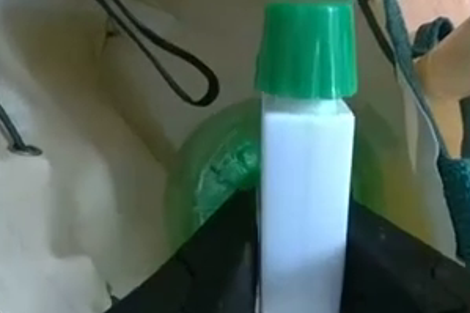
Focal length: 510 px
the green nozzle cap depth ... 0.077 meters
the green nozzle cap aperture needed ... 0.015 meters
